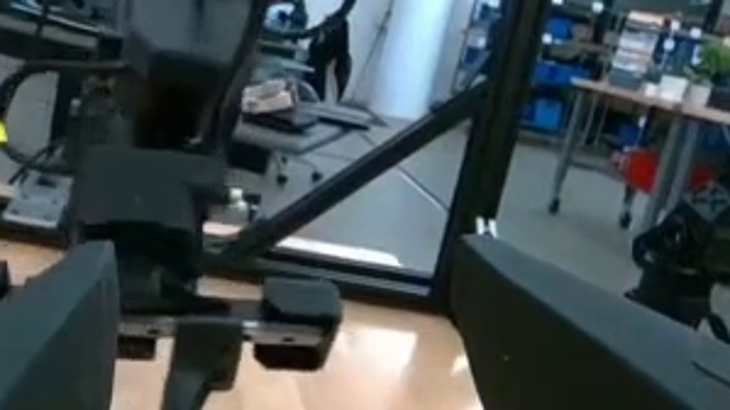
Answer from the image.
(1) In this picture, how far from the camera is point (269, 340) in metres?
Solution: 0.370
(2) What's the distance to point (653, 179) from the camera position in metres?
Solution: 4.660
(3) For this image, determine the depth of point (567, 294). (Unit: metres)
Solution: 0.091
(4) Tell me which of point (169, 181) and point (545, 215) sits nearer to the lens.
Solution: point (169, 181)
(5) Which has the lower depth value, point (596, 211) or point (23, 377)?
Solution: point (23, 377)
(6) Please give distance of point (567, 294) from point (596, 211). (Unit: metres)
Solution: 5.097
